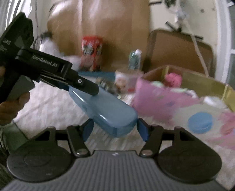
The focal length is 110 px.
Along the optical axis, what's the offset from the spot at pixel (159, 134) to the spot at pixel (146, 109)? Answer in mm.
Around 140mm deeper.
Who's closer to the camera, the green carton at (135, 58) or the pink box at (161, 97)?
The pink box, it seems.
Of the case at (105, 110) and the red snack box at (92, 53), which lies nearer to the camera?
Should be the case.
Along the viewing direction, how far away is the round tin at (126, 79)? Answer in mm.
The depth is 304mm.
Let me check the distance from the case at (105, 110) to the pink box at (161, 97). Answer in mm.
About 113mm, straight-line.
What's the camera's distance to the spot at pixel (95, 43)? Answer in mm.
It's about 497mm away.
How much distance separates the camera from the patterned tablecloth at (51, 108)? Answer in mm.
Maybe 224mm.
What is the Euclidean distance between the red snack box at (92, 53) and the round tin at (126, 79)? Answer in mm.
My estimate is 307mm.
